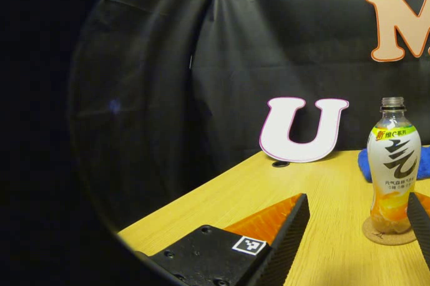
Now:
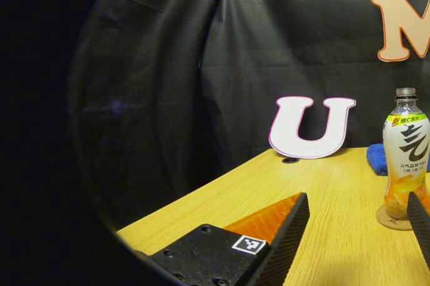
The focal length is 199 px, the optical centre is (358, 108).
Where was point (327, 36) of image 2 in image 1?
[319, 35]
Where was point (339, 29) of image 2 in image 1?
[331, 28]
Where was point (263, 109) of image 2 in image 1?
[254, 110]
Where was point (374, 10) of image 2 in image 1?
[368, 8]
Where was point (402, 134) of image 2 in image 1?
[386, 150]
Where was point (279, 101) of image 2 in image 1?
[271, 102]
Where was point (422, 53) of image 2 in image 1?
[417, 53]
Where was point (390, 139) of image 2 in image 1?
[374, 153]
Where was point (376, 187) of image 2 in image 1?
[366, 194]
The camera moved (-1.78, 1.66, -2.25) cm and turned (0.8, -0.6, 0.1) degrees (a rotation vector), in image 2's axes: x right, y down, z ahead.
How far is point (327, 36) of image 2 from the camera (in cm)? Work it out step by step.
Match in image 1: (319, 35)
Lens distortion: too large to triangulate
Depth by eye ≈ 70.0 cm
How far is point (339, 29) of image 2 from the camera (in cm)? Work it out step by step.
Match in image 1: (331, 28)
Lens distortion: too large to triangulate
Depth by eye ≈ 69.6 cm
